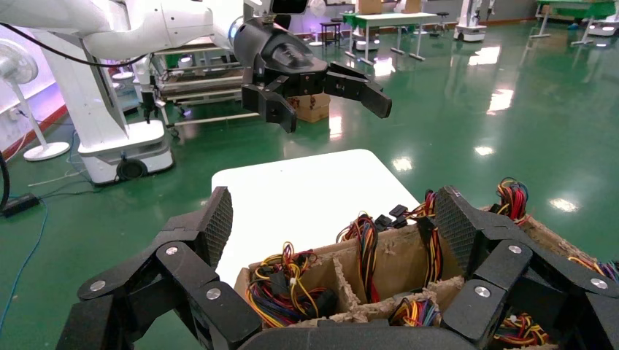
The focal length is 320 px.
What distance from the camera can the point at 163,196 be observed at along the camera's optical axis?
2.051 m

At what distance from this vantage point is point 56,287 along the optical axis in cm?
147.7

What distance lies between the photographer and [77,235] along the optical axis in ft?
5.778

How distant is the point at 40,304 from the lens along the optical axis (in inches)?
55.31

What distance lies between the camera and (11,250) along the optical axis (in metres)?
1.681

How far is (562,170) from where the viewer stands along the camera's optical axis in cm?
217.2

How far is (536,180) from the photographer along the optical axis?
2101mm

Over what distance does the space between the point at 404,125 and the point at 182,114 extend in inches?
84.45

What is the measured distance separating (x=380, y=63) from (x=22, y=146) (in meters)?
4.133

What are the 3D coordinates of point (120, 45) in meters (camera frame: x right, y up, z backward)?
(-0.306, 0.213, -0.506)

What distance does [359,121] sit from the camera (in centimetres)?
294.9

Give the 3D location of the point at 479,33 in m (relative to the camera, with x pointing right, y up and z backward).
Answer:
(3.001, 2.593, -5.655)

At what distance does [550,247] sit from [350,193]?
65.0cm

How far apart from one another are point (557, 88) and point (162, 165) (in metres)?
4.065

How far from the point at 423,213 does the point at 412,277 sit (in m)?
0.100

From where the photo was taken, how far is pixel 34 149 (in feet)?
8.511

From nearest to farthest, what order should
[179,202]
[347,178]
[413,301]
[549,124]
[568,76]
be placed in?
[413,301], [347,178], [179,202], [549,124], [568,76]

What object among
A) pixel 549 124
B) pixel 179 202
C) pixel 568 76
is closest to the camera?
pixel 179 202

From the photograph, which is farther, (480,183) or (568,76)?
(568,76)

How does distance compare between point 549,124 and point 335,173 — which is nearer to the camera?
point 335,173

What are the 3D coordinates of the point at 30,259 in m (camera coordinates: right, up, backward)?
(-1.443, -0.419, -1.618)

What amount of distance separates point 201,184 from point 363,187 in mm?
1447

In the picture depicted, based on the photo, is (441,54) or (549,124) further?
(441,54)
